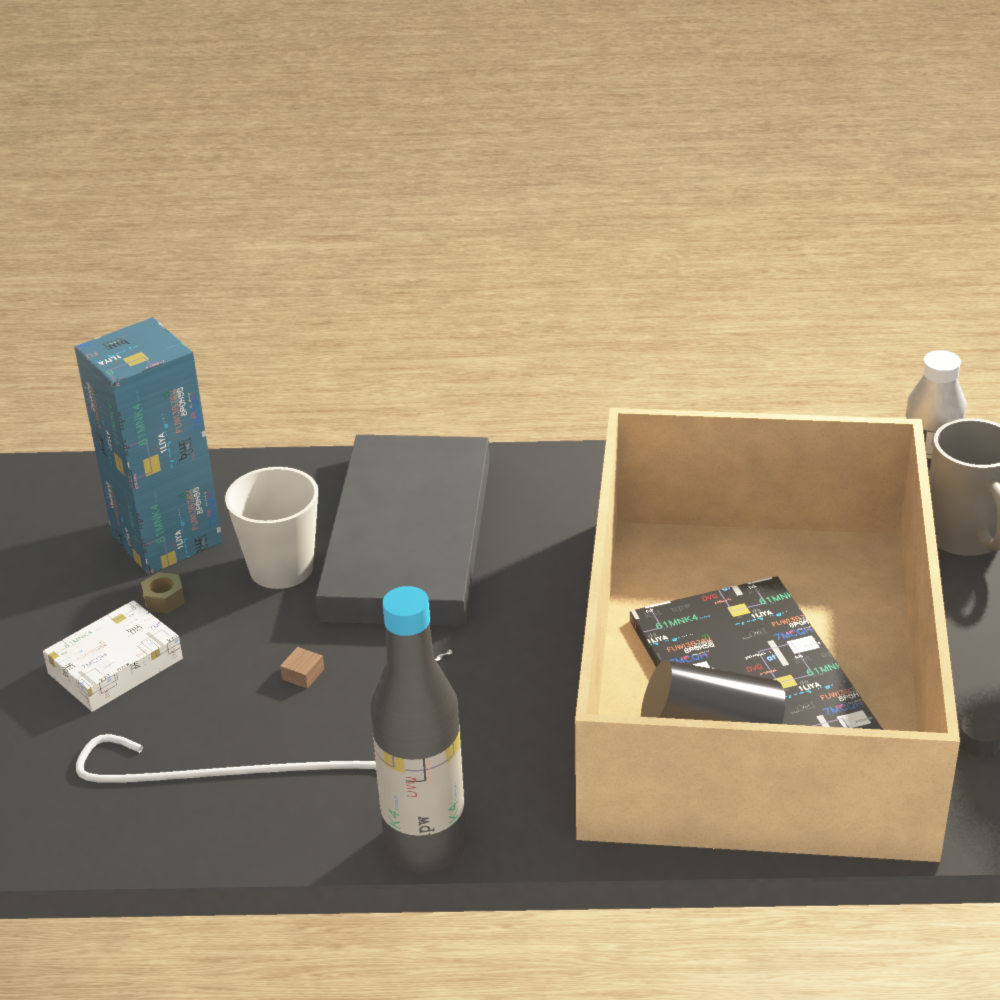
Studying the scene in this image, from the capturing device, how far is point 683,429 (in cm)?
158.9

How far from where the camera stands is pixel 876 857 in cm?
134.3

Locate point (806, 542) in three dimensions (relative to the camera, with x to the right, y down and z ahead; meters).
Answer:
(0.266, 0.037, 1.626)

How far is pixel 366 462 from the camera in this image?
5.567 ft

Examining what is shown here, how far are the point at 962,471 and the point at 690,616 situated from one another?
0.850ft

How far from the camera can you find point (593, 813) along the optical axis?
1347 millimetres

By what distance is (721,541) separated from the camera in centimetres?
163.1

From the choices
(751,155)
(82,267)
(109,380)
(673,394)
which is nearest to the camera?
(109,380)

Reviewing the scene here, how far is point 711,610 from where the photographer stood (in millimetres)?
1542

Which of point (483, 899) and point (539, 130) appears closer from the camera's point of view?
point (483, 899)

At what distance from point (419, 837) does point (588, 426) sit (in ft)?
5.531

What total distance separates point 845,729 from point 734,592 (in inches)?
11.60

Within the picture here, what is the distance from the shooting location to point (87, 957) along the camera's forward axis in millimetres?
2151

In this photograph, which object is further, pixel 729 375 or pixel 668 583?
pixel 729 375

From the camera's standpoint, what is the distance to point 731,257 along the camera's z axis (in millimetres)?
3362

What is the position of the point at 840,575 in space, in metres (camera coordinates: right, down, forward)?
(0.288, 0.064, 1.589)

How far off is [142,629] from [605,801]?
0.427 metres

